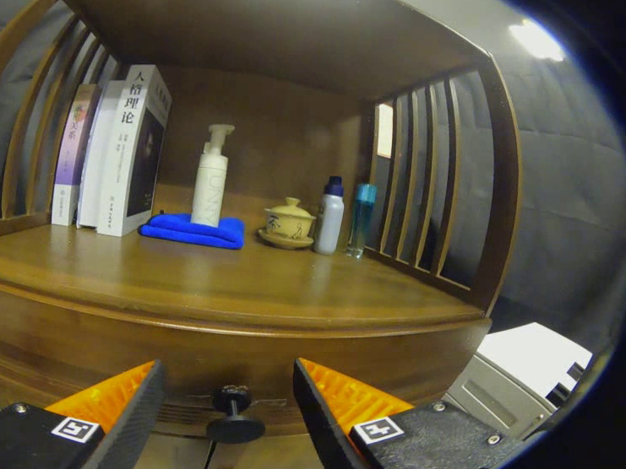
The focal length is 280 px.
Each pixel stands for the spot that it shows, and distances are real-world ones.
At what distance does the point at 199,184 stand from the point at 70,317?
0.290 meters

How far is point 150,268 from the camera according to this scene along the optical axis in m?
0.197

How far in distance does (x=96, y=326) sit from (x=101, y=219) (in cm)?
20.5

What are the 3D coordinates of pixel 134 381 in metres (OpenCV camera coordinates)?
(-0.080, 0.083, 0.095)

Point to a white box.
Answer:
(519,373)

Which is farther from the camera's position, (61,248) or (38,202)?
(38,202)

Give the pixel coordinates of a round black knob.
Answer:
(233, 416)

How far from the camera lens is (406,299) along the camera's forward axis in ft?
0.879

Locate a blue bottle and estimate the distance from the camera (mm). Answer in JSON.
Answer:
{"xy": [360, 218], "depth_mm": 482}

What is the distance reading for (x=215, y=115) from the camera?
441mm

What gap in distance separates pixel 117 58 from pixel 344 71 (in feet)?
1.341

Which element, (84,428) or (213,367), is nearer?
(84,428)

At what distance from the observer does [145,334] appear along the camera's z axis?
0.421 ft

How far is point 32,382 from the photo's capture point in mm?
93

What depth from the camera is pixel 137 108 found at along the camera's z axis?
9.81 inches

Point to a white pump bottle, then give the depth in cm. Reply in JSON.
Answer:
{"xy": [210, 178], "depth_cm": 36.1}

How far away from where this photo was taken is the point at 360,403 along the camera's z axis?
0.096 m

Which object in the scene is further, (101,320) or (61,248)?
(61,248)

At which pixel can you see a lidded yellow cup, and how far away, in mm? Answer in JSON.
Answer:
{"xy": [289, 221], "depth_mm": 398}

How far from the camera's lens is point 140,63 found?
0.358 meters

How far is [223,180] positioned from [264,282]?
0.707 ft

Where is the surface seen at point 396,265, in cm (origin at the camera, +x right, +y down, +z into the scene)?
(13.5, 5.2, 42.4)

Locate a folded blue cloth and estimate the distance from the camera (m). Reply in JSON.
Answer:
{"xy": [193, 230], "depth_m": 0.321}
